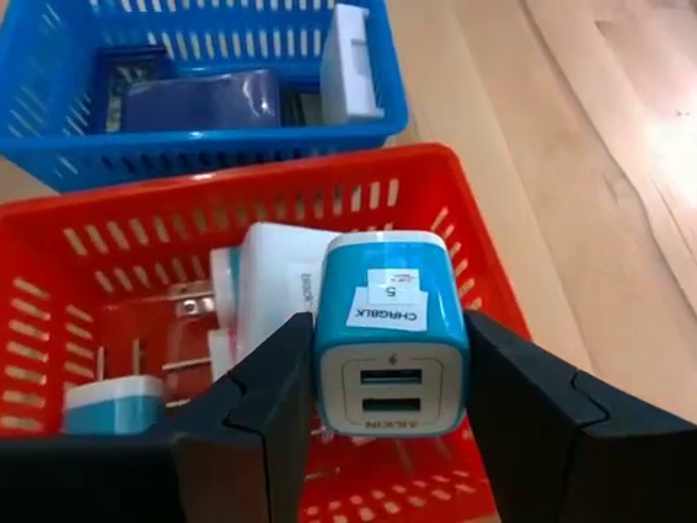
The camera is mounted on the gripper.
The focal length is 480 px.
toward the blue basket @ (222, 35), the camera-relative depth direction for the charger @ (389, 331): farther
Moving the red basket @ (83, 256) over to the blue basket @ (222, 35) requires a horizontal shift in the frame to the right.
If the blue basket @ (222, 35) were picked up and set down at the charger, it would have traveled across the image to the right.
